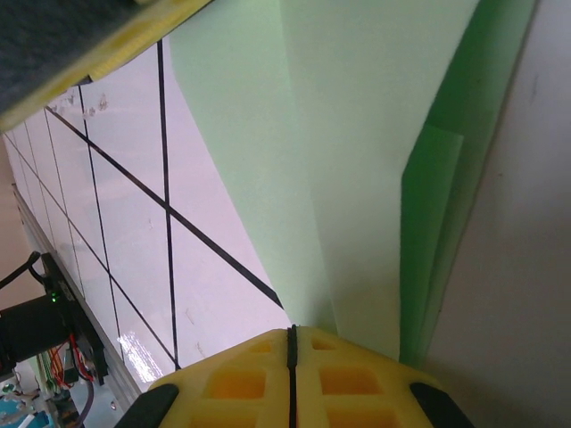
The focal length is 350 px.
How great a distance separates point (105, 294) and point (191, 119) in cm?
22.5

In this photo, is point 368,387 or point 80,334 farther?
point 80,334

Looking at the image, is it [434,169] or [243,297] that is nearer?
[434,169]

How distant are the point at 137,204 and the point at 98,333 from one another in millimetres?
252

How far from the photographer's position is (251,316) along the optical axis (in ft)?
0.407

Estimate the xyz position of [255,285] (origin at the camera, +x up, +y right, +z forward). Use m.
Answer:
(-0.022, -0.010, 0.116)

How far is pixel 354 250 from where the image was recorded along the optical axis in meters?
0.078

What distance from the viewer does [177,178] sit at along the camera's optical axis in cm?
13.7

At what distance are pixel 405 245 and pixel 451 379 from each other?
1.17 inches

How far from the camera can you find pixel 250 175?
100mm

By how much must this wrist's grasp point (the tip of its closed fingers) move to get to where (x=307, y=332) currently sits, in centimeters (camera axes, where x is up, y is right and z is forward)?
(0.7, 0.3, -0.8)

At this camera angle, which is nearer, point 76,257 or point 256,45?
point 256,45

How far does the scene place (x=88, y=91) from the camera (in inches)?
7.30

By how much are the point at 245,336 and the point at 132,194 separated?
0.096 m

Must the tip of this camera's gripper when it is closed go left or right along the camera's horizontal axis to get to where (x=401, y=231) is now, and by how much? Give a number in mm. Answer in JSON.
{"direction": "right", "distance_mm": 21}

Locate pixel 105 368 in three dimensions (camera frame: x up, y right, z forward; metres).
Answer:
(-0.162, -0.193, 0.375)

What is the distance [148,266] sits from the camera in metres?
0.189

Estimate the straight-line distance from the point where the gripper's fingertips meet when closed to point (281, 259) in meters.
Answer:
0.024

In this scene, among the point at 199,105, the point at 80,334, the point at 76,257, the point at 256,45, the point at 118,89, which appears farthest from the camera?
the point at 80,334

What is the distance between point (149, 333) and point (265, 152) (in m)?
0.177

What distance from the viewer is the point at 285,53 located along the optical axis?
7.8cm

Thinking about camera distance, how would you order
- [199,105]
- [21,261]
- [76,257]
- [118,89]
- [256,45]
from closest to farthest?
1. [256,45]
2. [199,105]
3. [118,89]
4. [76,257]
5. [21,261]

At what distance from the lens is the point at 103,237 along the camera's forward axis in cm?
24.4

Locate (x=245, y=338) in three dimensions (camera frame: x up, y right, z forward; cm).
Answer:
(-4.5, -1.5, 13.1)

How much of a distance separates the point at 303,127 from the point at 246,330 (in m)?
0.081

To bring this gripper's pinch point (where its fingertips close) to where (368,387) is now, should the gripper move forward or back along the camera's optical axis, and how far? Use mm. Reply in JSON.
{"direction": "back", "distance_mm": 23}

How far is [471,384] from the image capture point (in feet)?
0.226
